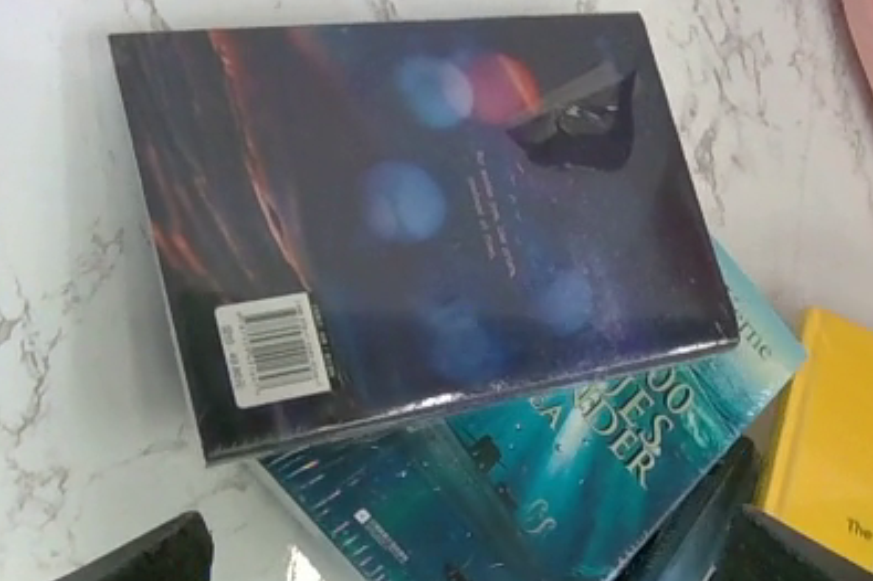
- Toward the teal book at (491, 520), does the dark blue book at (418, 217) need to move up or down in the image?
- Down
- Is the width of the dark blue book at (418, 217) too great for fingers that open to 0.26 m? Yes or no?
- No
